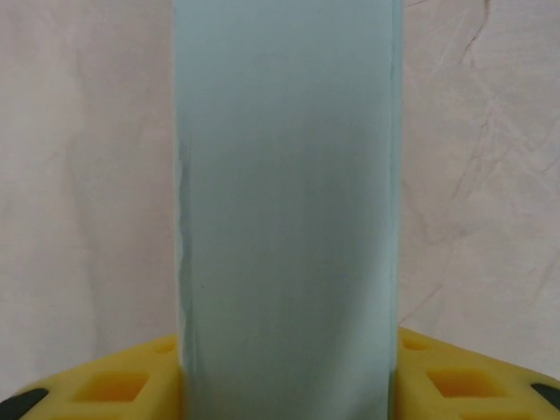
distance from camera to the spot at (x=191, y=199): 2.7 inches
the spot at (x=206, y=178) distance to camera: 2.7 inches
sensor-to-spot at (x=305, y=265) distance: 2.6 inches
